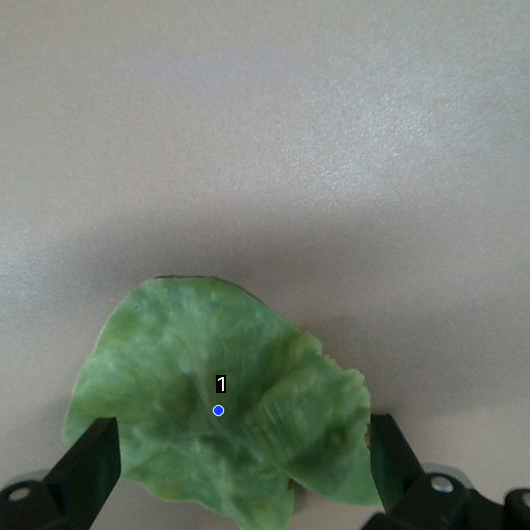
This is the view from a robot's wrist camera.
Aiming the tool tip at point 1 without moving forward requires 1 cm to the left and 1 cm up.
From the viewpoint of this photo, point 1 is 16 cm away.
